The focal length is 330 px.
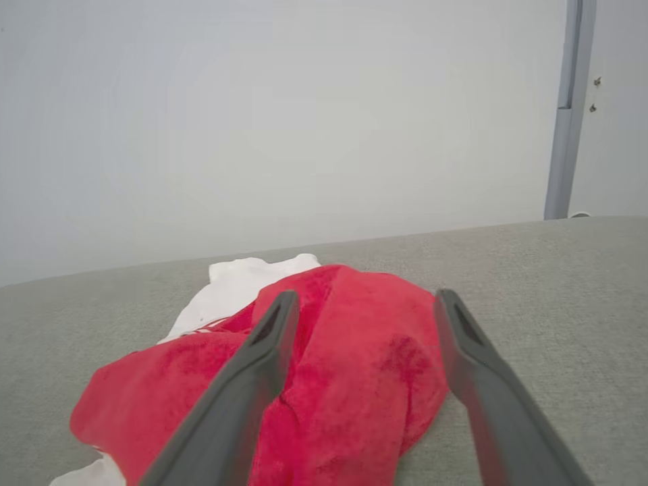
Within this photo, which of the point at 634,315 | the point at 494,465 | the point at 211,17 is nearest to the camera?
the point at 494,465

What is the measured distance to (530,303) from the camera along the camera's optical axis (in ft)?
0.799

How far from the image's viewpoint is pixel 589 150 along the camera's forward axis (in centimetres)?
47.5

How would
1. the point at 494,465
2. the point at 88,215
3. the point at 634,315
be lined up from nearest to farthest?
1. the point at 494,465
2. the point at 634,315
3. the point at 88,215

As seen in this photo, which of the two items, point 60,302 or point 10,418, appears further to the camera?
point 60,302

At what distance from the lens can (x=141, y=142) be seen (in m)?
0.519

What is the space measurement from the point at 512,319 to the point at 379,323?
0.424 feet

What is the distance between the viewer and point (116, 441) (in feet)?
0.544

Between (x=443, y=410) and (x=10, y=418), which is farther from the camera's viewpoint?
(x=10, y=418)

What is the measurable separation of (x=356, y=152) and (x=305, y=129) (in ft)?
0.265

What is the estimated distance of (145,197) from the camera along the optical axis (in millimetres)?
563

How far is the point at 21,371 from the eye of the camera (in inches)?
13.08

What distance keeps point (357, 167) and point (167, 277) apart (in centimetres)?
29.6

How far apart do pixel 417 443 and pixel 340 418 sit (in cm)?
6.7

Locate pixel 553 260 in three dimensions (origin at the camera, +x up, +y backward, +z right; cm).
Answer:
(-1.6, -28.3, 20.8)

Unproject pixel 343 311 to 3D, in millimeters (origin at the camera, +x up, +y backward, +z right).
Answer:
(-37, -178, 11)

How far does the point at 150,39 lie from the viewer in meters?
0.453

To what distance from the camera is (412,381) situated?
0.522 ft

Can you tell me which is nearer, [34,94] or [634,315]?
[634,315]

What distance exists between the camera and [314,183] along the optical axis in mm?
520

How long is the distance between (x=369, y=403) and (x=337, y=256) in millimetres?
230

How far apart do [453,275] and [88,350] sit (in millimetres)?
350

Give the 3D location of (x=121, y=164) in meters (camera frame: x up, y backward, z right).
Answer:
(0.122, -0.540, -0.312)
